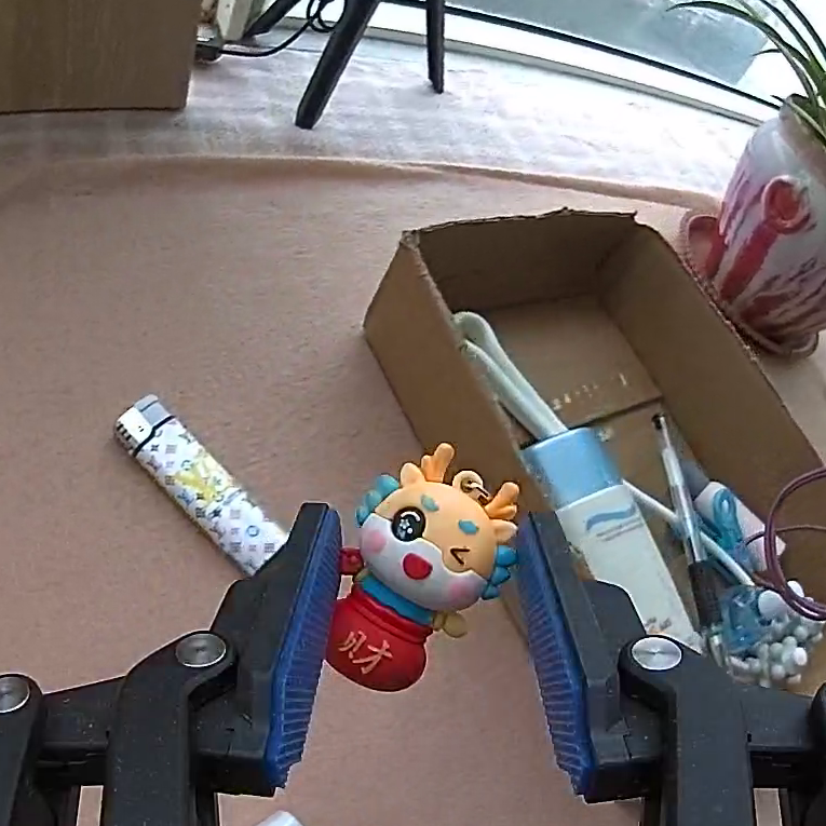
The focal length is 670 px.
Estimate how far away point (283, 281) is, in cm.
32.4
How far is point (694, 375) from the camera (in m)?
0.357
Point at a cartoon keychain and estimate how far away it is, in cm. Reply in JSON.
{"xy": [433, 550], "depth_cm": 11.3}
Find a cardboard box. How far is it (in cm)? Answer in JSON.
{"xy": [588, 301], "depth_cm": 39.8}
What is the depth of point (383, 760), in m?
0.207
